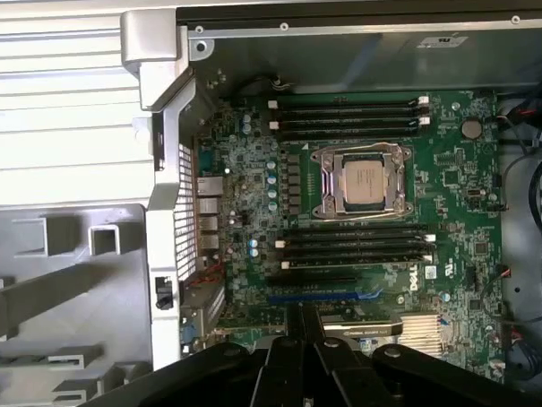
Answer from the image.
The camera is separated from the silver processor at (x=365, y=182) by 35.0 cm.
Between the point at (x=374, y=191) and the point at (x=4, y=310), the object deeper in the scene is the point at (x=374, y=191).
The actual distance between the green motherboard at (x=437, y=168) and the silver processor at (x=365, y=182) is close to 7.5 cm.
